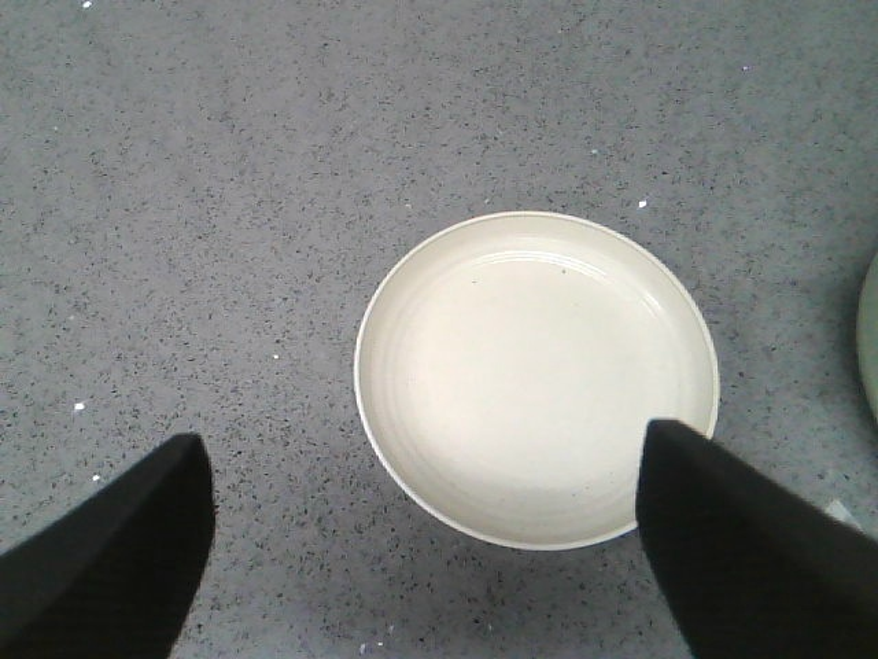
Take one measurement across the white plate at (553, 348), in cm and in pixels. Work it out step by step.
True span ≈ 19.2 cm
Edge pixels: (423, 507), (638, 245)
Span in the image = √((638 − 423)² + (507 − 245)²) = 339 px
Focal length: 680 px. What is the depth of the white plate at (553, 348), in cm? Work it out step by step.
Depth = focal length × true span / span in the image = 680 × 19.2 / 339 = 38.5 cm
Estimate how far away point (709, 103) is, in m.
0.481
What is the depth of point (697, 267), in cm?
42.0
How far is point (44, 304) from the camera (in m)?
0.437
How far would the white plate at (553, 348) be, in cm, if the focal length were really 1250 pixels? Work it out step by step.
Depth = focal length × true span / span in the image = 1250 × 19.2 / 339 = 70.8 cm
